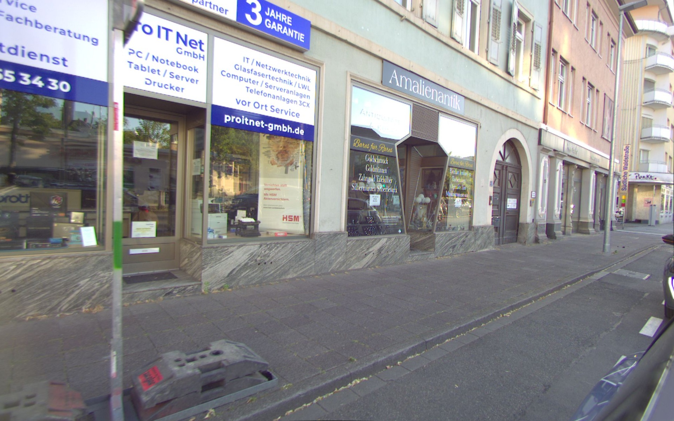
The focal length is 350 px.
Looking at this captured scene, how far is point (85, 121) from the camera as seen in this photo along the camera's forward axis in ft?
32.5

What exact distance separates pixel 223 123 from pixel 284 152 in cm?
135

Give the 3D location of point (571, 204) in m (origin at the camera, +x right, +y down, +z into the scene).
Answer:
(10.40, -0.09, 15.14)

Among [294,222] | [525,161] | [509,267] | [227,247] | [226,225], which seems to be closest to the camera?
[227,247]

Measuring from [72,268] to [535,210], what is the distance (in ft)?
41.8

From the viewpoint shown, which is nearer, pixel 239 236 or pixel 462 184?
pixel 239 236

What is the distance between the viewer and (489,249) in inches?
372

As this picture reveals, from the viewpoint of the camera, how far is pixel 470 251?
8820mm

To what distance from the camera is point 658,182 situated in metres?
32.7

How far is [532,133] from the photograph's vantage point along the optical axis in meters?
11.4

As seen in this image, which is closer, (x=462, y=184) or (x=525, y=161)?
(x=462, y=184)

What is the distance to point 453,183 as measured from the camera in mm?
9675

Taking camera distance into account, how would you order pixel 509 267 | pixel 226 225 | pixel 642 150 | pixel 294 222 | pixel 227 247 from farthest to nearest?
pixel 642 150 > pixel 509 267 > pixel 294 222 > pixel 226 225 > pixel 227 247

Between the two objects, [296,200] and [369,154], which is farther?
[369,154]

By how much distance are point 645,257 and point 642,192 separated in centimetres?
3202

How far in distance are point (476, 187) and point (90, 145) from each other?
563 inches

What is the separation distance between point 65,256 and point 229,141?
4779mm

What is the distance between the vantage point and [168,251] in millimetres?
5034

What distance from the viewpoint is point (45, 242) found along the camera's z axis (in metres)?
3.62

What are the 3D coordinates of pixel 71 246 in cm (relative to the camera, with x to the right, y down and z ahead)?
(-278, 41, 372)

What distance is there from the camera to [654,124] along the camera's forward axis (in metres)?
30.9

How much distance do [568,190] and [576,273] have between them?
34.0ft

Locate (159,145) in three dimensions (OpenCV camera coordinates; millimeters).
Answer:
(-2383, -814, 4792)
